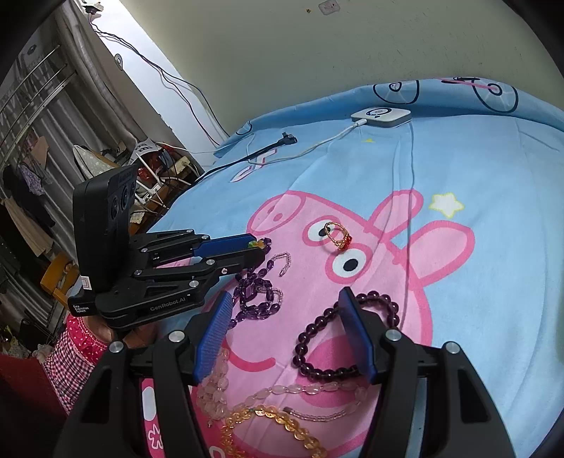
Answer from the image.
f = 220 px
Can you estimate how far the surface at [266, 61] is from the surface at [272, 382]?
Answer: 52.0 centimeters
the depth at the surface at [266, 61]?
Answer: 33.9 centimeters
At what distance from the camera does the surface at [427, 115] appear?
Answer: 21.2 centimeters
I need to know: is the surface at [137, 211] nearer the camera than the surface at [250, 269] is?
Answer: No
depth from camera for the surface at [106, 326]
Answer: 11.5 centimeters
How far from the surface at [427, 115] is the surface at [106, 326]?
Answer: 42.2 centimeters
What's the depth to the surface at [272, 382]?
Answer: 11.3 centimeters
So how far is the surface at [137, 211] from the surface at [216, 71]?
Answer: 51.6 centimeters
